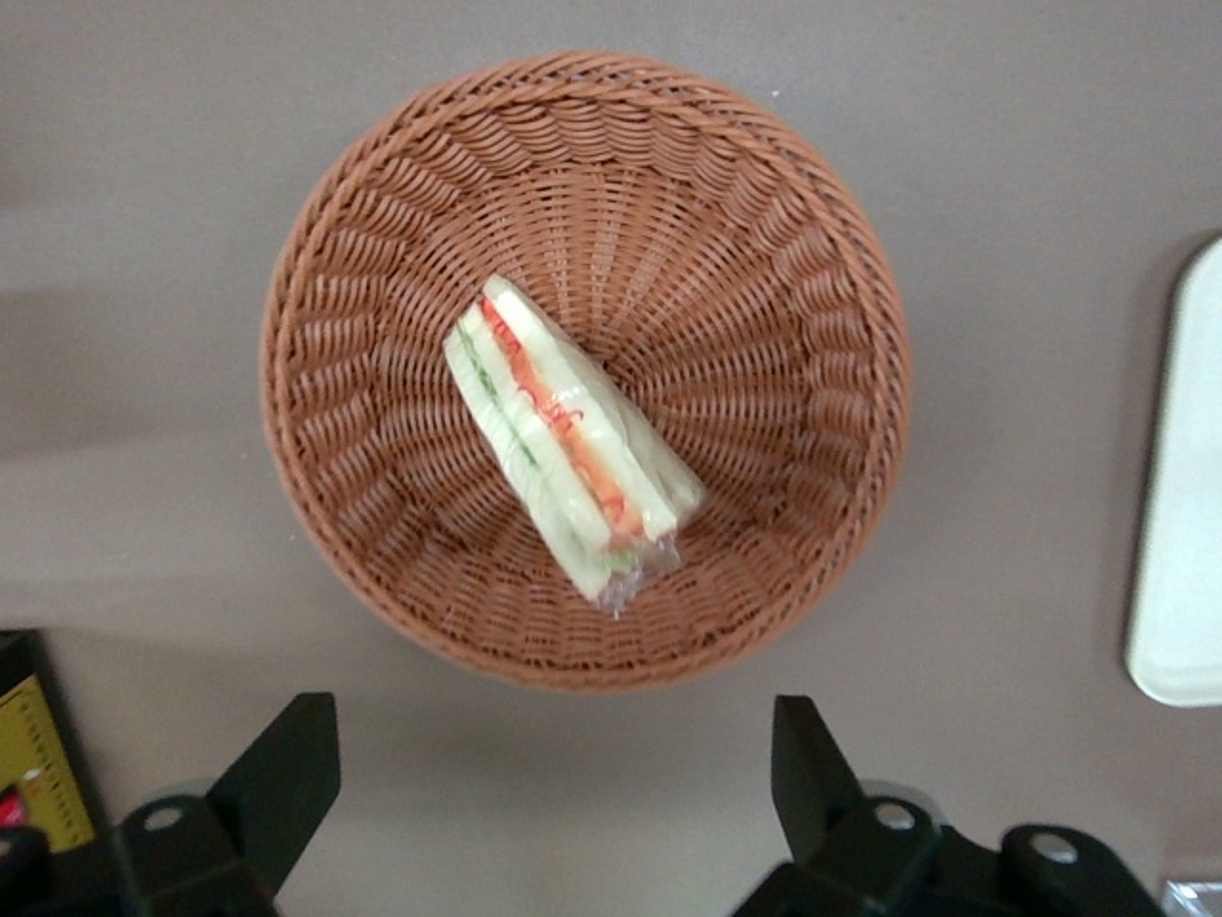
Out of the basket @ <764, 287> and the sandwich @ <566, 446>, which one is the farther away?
basket
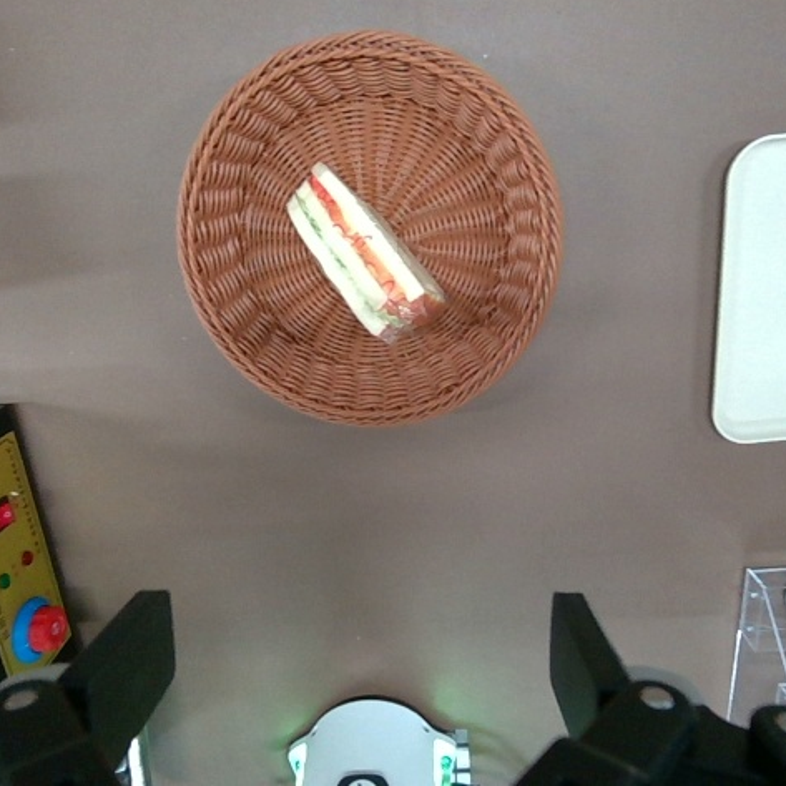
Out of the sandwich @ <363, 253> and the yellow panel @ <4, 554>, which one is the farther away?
yellow panel
